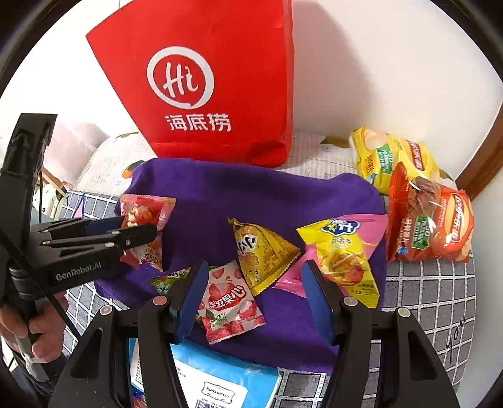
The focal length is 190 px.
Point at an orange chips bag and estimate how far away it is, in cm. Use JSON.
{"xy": [420, 199], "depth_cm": 16.5}
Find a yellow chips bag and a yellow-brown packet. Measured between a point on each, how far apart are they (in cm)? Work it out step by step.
Yellow chips bag: at (378, 150), depth ≈ 21.7 cm
Yellow-brown packet: at (266, 255), depth ≈ 18.0 cm
Difference in the image plane ≈ 20.2 cm
Depth difference = 21.7 - 18.0 = 3.7 cm
Straight-line distance = sqrt(difference in the image plane^2 + depth difference^2) = sqrt(20.2^2 + 3.7^2) = 20.5 cm
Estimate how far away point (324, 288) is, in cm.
8.4
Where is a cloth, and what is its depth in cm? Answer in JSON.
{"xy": [212, 193], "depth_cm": 25.8}
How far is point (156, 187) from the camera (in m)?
0.27
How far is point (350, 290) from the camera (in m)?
0.16
